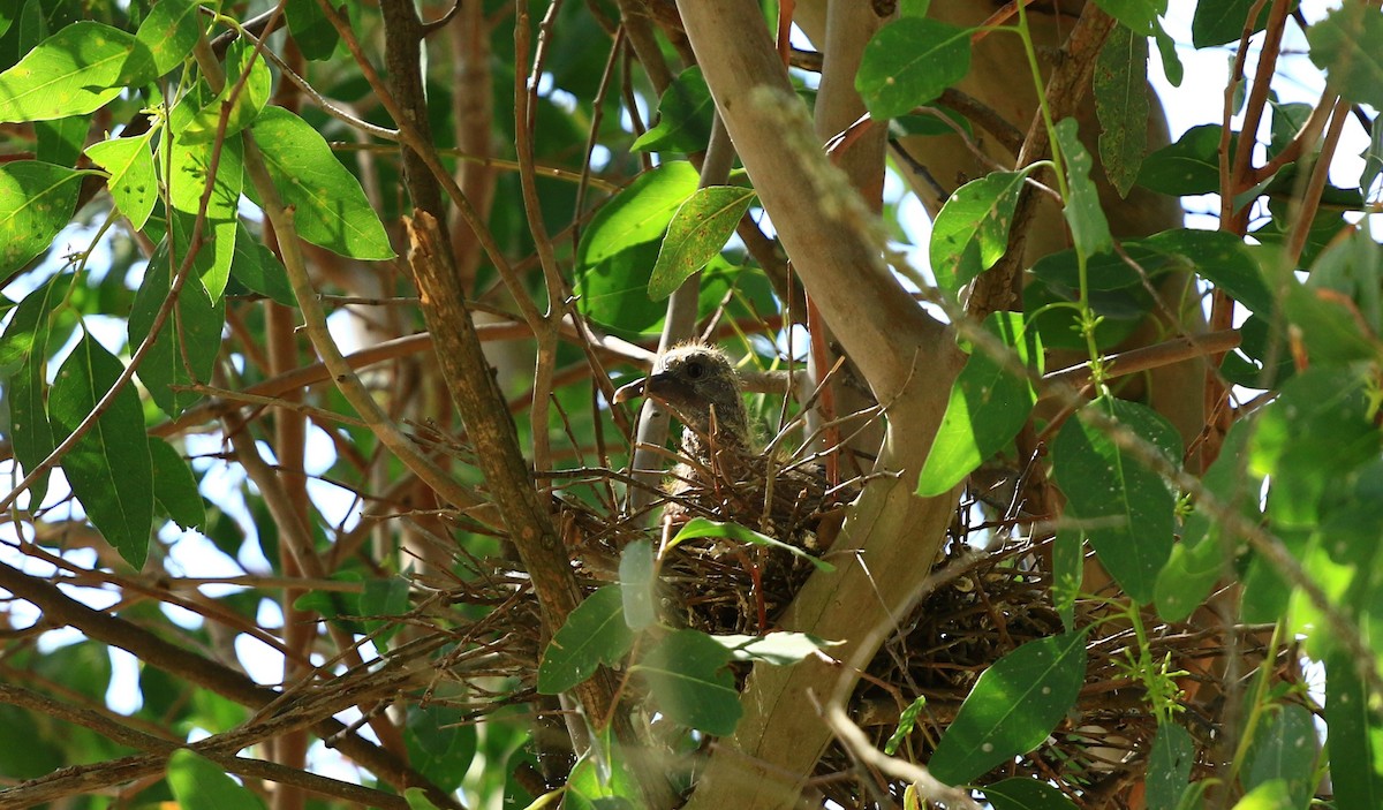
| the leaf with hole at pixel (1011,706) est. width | 4 cm. |
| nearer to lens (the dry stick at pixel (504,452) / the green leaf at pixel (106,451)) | The dry stick. |
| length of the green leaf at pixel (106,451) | 12 cm. |
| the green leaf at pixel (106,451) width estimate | 4 cm. |
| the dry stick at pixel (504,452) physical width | 2 cm. |
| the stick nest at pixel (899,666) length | 38 cm. |
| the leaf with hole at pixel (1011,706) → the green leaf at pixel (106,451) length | 46 cm. |
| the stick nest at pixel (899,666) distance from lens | 102 cm. |
